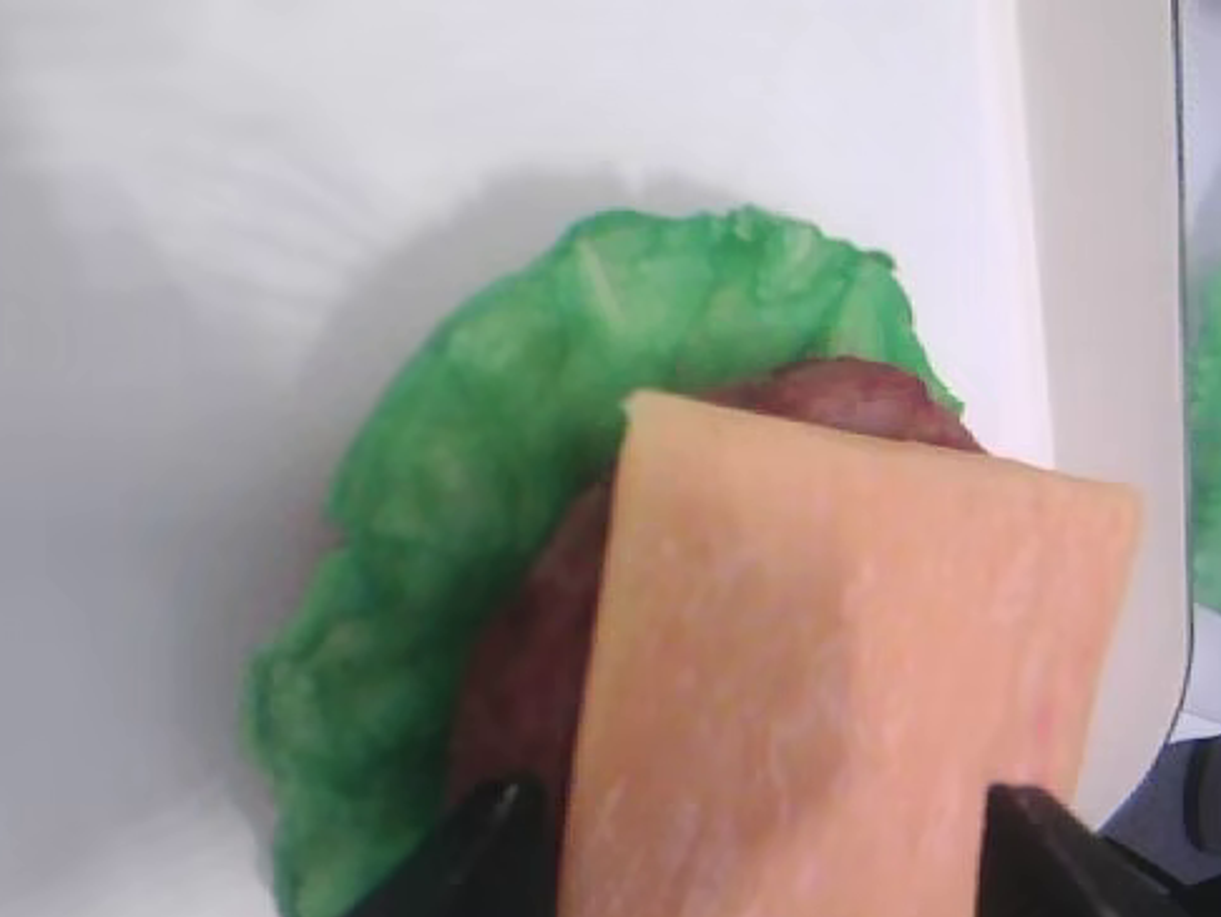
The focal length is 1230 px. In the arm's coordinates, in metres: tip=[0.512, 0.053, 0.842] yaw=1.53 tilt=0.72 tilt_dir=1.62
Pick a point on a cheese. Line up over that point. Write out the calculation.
Cheese: at (835, 754)
Spot straight below the gripper: (703, 792)
Offset right in the picture ≈ 0.017 m
Offset up in the picture ≈ -0.001 m
Picture right, in the arm's axes = (cos(yaw), sin(yaw)) = (cos(1.53), sin(1.53)) = (0.041, 0.999)
Picture up, in the arm's axes = (-sin(yaw), cos(yaw)) = (-0.999, 0.041)
Move = offset right × picture right + offset up × picture up = 0.017 × (0.041, 0.999) + (-0.001) × (-0.999, 0.041) = (0.002, 0.017) m
Target = tip + move = (0.512, 0.053) + (0.002, 0.017) = (0.514, 0.070) m
Distance to move = √(0.002² + 0.017²) = 0.017 m
Lined up before moving (within 0.02 m)? 0.017 < 0.02, so yes
